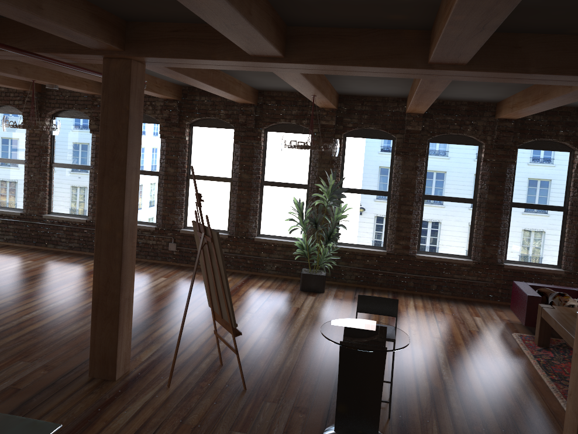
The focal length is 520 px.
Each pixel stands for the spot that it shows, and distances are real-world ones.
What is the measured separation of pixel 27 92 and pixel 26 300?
470 centimetres

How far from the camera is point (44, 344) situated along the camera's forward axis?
5.86m

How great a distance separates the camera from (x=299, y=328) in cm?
698

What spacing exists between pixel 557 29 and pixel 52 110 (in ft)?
30.1

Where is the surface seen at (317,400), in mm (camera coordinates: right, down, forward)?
(276, 1745, 5048)

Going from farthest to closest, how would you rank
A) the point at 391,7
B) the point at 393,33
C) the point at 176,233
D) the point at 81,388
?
1. the point at 176,233
2. the point at 81,388
3. the point at 393,33
4. the point at 391,7

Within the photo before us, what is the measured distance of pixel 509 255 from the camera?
9.03 meters

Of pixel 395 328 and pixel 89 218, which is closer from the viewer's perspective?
pixel 395 328

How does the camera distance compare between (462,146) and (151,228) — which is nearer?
(462,146)

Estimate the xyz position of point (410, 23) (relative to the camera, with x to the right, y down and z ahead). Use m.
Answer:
(0.94, -1.49, 3.92)

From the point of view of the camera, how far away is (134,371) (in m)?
5.36

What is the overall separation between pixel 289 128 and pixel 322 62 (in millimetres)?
5223

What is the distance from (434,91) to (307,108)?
146 inches

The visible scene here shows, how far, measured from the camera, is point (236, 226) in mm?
9706

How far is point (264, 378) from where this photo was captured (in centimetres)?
544

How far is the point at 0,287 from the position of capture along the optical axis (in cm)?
776

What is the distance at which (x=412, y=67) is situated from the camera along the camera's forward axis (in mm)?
4146

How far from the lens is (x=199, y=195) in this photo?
490 cm

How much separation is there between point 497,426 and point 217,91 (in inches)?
212

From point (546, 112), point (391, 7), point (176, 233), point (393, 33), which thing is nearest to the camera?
point (391, 7)

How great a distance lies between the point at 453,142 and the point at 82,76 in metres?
6.04

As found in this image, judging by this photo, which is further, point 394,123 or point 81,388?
point 394,123

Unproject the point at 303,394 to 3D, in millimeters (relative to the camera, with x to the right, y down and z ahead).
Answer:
(145, 1723, 5143)
